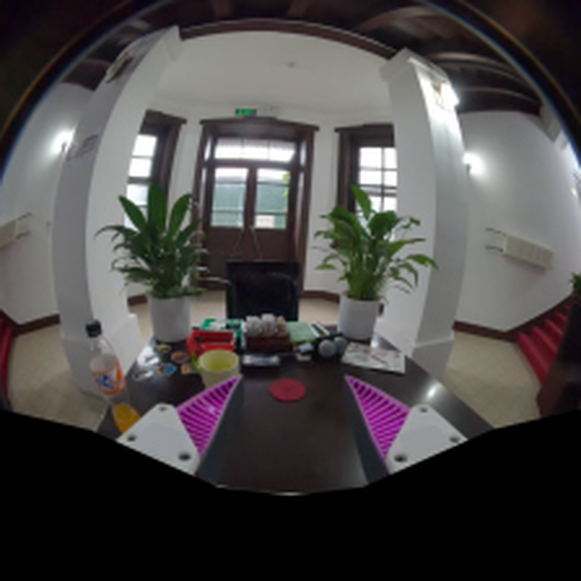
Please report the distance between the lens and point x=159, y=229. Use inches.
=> 25.0 in
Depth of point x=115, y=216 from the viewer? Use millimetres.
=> 1089 mm
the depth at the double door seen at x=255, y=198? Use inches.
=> 142.8 in
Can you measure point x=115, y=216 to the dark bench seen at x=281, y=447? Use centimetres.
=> 157.3 cm
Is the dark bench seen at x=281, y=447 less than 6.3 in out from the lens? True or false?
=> false
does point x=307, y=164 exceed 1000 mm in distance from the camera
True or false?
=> true
